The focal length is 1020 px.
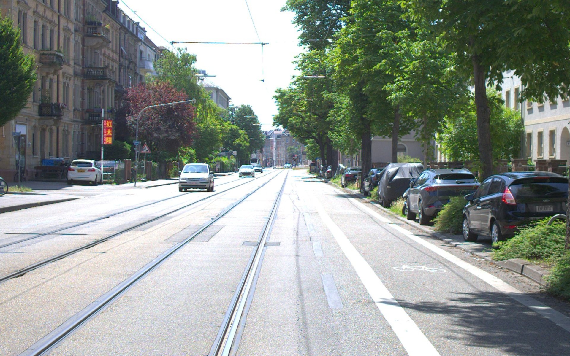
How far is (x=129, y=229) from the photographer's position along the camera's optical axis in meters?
22.0

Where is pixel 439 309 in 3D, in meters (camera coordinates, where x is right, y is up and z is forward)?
(1.68, -1.45, 10.94)

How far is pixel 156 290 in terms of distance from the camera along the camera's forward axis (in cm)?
1187

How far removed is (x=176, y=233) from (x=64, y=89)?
57084 mm

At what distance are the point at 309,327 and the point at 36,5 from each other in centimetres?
6061

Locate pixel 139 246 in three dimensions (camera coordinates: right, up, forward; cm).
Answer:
(-248, -124, 1757)

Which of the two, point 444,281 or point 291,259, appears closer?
point 444,281

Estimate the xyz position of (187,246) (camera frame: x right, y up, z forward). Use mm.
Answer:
(-1706, -1279, 18178)

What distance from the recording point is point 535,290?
42.9 ft

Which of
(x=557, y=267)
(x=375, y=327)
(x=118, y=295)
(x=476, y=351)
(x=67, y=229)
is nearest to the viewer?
(x=476, y=351)

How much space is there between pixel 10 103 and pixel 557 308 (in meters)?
39.9

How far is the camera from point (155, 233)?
20.9 meters

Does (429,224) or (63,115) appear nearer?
(429,224)

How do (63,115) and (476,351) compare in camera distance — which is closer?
(476,351)

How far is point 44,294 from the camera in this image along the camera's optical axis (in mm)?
11342

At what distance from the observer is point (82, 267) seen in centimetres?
1407

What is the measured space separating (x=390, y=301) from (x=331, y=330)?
2.24 m

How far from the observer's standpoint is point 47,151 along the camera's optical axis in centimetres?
7087

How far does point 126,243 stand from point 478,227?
7.55 m

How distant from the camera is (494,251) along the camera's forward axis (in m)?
18.9

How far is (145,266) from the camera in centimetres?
1450

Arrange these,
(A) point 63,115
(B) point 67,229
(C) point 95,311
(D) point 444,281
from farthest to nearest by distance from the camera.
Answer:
(A) point 63,115, (B) point 67,229, (D) point 444,281, (C) point 95,311

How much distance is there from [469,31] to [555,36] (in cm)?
190
